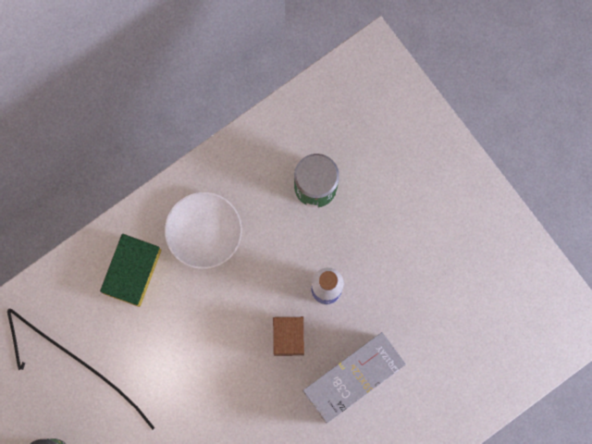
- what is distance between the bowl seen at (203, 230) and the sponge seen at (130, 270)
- About 0.5 feet.
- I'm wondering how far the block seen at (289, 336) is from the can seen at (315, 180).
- roughly 0.8 feet
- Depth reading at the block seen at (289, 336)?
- Estimated at 7.3 feet.
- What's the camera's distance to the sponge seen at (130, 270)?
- 7.5 feet or so.
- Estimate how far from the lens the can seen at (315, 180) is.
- 7.3 feet from the camera.
